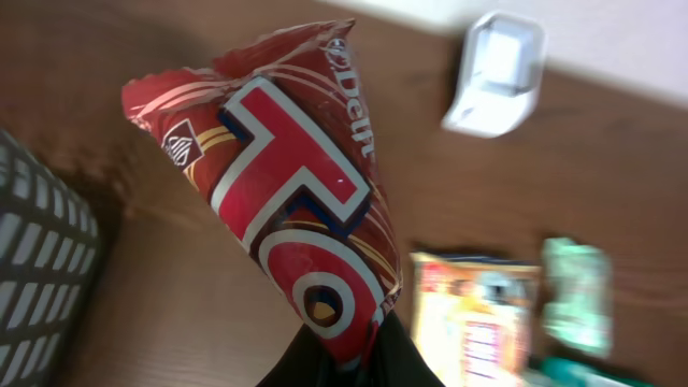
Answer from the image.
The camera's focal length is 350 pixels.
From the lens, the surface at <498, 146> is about 48.3 centimetres away.
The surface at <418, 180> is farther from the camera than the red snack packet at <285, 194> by 37.1 centimetres.
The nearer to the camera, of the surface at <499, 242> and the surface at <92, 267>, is the surface at <92, 267>.
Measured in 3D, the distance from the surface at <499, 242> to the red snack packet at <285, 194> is 42.5 centimetres.
